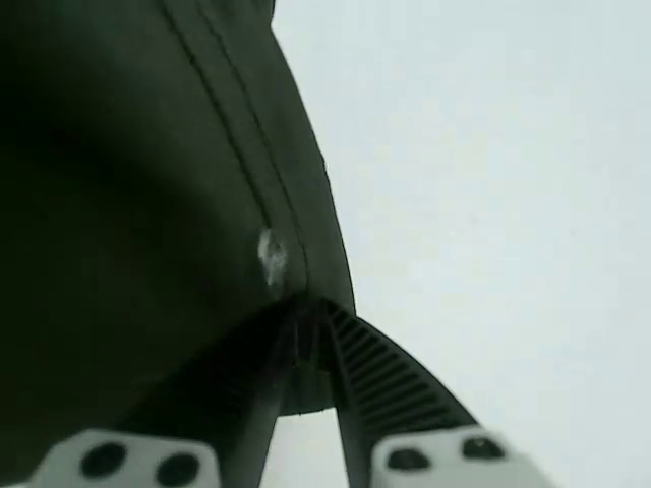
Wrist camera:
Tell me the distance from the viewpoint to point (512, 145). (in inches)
7.7 in

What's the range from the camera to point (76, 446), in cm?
7.3 cm

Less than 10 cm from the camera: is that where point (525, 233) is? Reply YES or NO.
NO

